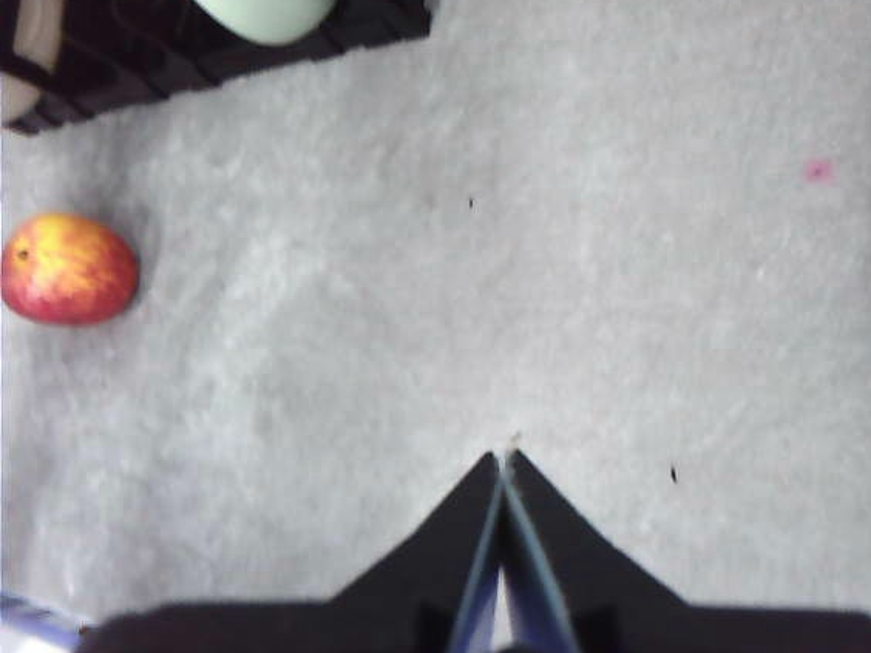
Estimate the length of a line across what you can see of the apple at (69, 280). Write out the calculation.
Physical size ≈ 7.0 cm
Opposite edges: (69, 213), (69, 326)
Apparent size = 326 − 213 = 113 px
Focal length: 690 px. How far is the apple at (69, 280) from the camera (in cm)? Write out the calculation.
Depth = focal length × physical size / apparent size = 690 × 7.0 / 113 = 42.7 cm
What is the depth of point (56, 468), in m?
0.486
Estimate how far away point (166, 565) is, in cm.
41.9
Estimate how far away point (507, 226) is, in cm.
33.6
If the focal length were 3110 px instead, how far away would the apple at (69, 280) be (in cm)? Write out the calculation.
Depth = focal length × physical size / apparent size = 3110 × 7.0 / 113 = 192.7 cm
